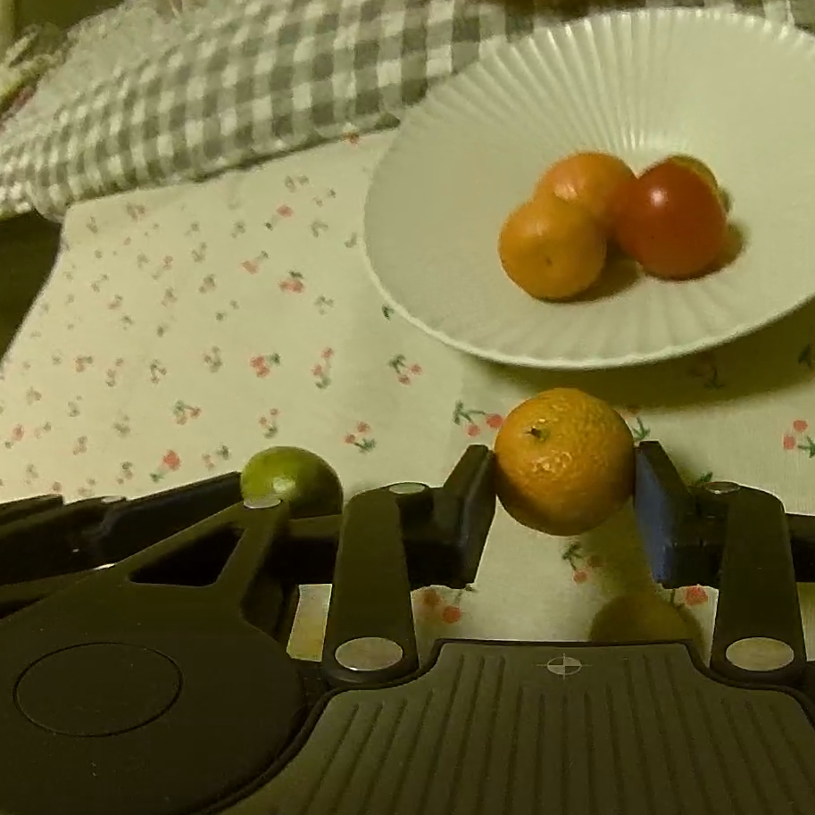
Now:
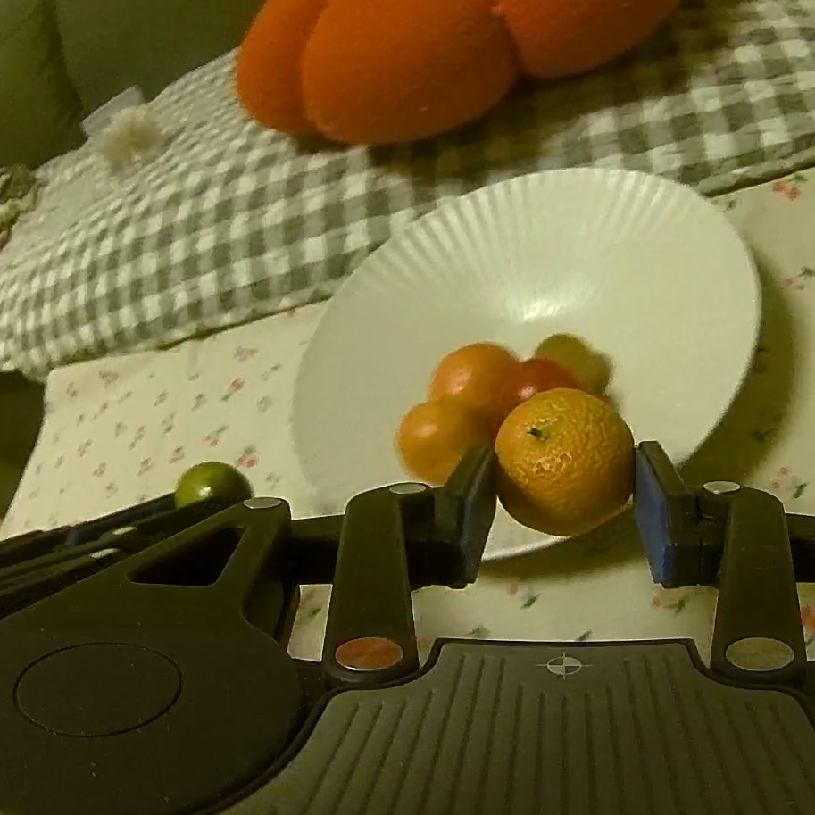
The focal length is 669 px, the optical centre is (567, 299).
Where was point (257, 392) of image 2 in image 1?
[309, 217]
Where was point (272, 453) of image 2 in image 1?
[325, 275]
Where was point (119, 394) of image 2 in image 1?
[145, 227]
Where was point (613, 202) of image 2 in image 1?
[735, 43]
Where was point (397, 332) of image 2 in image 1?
[486, 150]
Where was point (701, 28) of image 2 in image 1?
out of view
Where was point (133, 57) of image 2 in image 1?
out of view
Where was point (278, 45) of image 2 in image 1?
out of view
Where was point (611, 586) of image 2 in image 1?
[734, 422]
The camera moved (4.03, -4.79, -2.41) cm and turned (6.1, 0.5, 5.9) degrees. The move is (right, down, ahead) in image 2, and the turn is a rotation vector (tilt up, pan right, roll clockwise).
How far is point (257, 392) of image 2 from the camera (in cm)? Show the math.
In image 1: (309, 217)
Lens distortion: too large to triangulate
Depth ≈ 36.3 cm
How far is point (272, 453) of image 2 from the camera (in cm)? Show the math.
In image 1: (325, 275)
Lens distortion: too large to triangulate
Depth ≈ 32.2 cm
